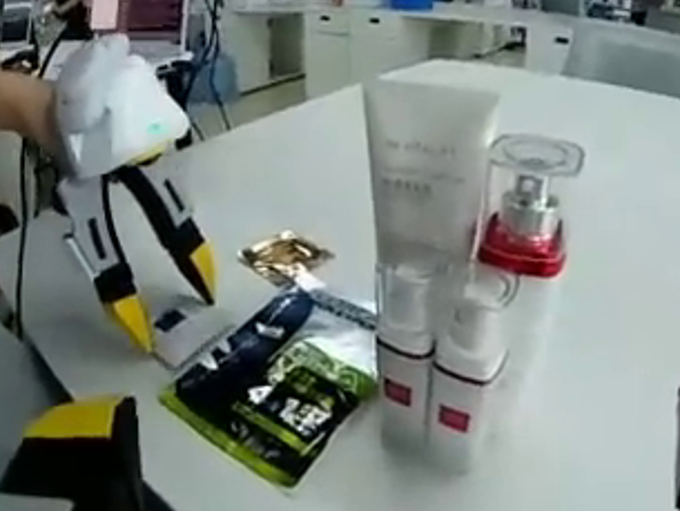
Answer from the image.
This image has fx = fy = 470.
true distance the surface at (453, 224) to the surface at (18, 45):
155.0 cm
3D dist the surface at (201, 101) to the surface at (340, 63):
126.7 cm
estimated depth of the surface at (237, 498):
22.6 cm
the surface at (237, 498) → the surface at (56, 389) length:
17.3 cm
